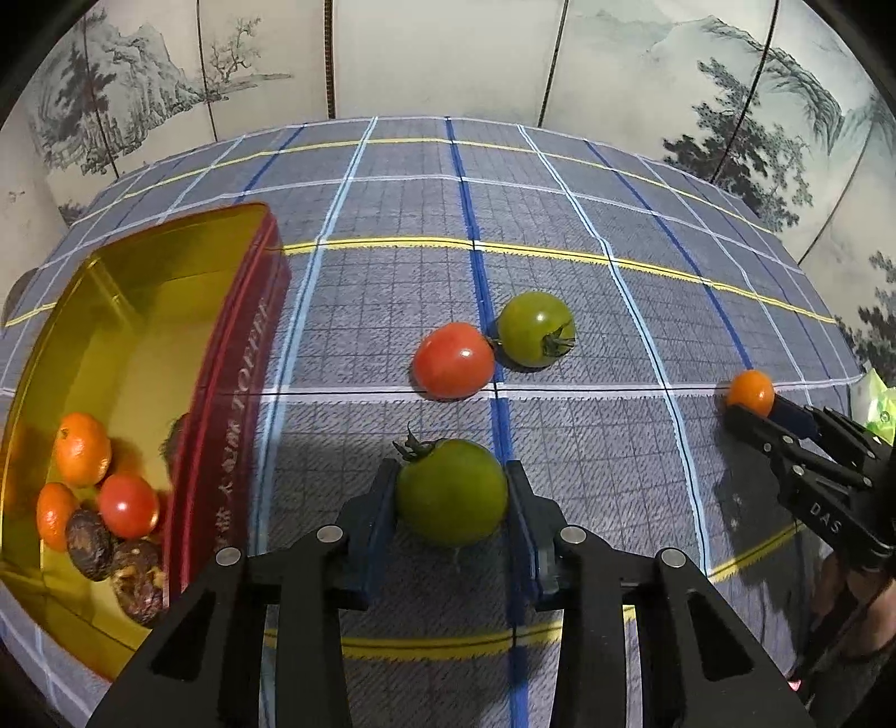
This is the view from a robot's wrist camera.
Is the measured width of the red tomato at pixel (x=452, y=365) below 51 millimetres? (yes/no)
Yes
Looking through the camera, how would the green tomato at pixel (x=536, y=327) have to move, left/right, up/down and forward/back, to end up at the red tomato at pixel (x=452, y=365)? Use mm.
Left: 37 millimetres, then down: 17 millimetres, then back: 8 millimetres
